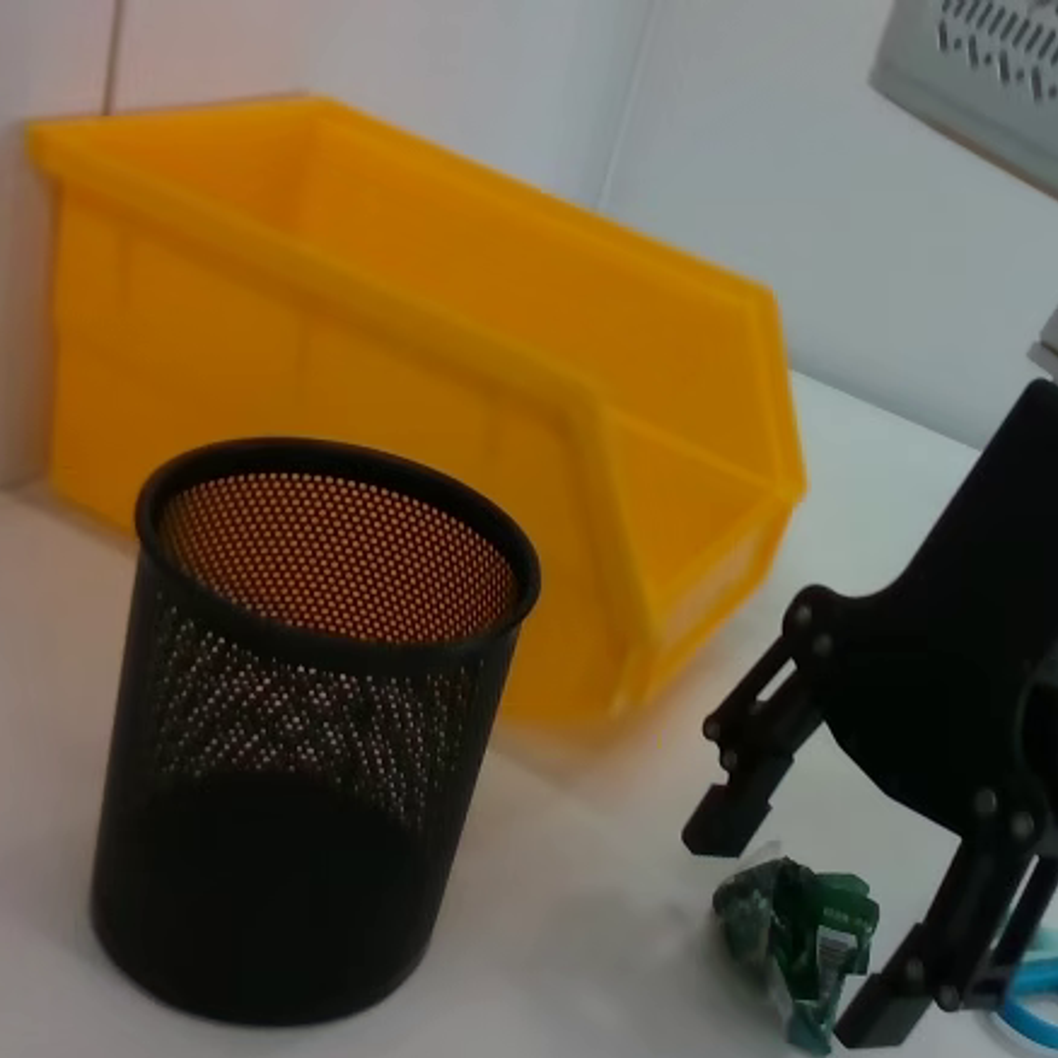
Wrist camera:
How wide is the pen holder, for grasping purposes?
0.076 metres.
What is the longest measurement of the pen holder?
0.128 metres.
